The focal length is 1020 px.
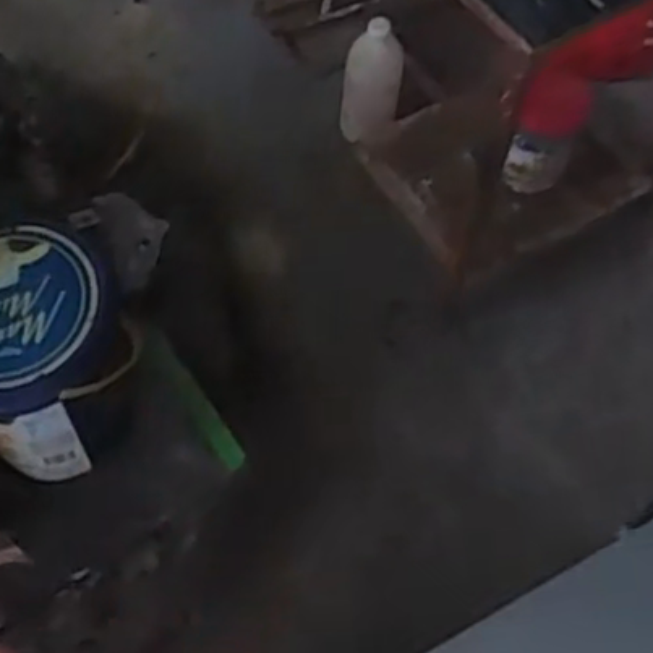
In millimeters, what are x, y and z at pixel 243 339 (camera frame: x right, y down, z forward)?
(-123, 18, 1513)

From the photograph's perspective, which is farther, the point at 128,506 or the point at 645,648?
the point at 128,506

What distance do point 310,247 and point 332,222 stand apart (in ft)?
0.183

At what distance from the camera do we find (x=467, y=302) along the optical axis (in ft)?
5.023

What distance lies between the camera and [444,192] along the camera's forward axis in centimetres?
154.6

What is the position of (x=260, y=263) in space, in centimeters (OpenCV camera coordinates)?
(-10.2, -9.7, 155.9)

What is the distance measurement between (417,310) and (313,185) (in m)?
0.265

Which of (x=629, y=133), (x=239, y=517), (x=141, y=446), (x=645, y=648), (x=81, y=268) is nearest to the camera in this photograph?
(x=645, y=648)

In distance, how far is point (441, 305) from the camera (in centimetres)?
152.8

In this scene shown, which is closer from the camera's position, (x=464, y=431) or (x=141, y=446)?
(x=141, y=446)

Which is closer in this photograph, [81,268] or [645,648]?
[645,648]

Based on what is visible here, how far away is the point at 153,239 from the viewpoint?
4.700 feet

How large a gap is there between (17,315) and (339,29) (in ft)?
2.857

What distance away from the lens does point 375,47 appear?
158.1cm

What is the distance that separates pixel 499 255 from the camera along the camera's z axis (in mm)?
1481

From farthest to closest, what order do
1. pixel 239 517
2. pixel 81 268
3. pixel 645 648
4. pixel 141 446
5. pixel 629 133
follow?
1. pixel 629 133
2. pixel 239 517
3. pixel 141 446
4. pixel 81 268
5. pixel 645 648

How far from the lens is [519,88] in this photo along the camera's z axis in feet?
3.573

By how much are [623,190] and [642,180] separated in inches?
1.32

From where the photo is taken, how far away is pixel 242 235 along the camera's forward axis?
5.149 ft

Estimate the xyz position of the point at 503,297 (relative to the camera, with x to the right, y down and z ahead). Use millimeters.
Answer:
(254, -47, 1568)

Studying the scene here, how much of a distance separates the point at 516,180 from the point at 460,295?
0.181 meters

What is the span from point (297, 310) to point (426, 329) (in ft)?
0.615

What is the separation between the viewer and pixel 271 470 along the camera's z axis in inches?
57.53
